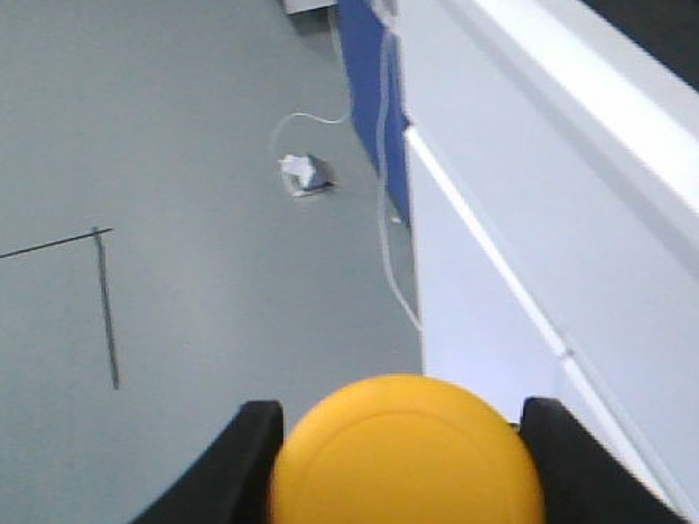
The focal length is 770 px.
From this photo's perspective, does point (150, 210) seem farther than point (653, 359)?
Yes

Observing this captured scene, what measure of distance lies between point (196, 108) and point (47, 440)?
1.088m

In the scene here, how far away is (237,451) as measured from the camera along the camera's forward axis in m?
0.099

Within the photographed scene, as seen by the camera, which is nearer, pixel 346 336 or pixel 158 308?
pixel 346 336

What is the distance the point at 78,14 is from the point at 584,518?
2.900m

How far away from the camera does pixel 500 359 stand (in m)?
0.801

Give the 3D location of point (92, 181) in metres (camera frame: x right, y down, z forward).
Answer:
(-0.637, -0.201, 1.977)

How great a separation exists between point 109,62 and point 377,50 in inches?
50.53

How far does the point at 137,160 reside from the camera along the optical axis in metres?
2.027

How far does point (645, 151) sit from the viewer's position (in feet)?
1.367

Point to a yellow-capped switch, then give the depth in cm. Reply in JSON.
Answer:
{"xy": [405, 517], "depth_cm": 9.8}

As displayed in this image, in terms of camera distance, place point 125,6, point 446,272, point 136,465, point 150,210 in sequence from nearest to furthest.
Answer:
point 446,272 < point 136,465 < point 150,210 < point 125,6

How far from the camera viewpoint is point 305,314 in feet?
5.169

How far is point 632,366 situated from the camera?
0.504 meters

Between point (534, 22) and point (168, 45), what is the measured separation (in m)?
2.121

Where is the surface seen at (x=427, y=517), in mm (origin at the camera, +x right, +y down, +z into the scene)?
(10, 33, 98)

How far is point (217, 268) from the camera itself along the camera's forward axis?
5.578ft

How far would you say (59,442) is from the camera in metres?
1.402
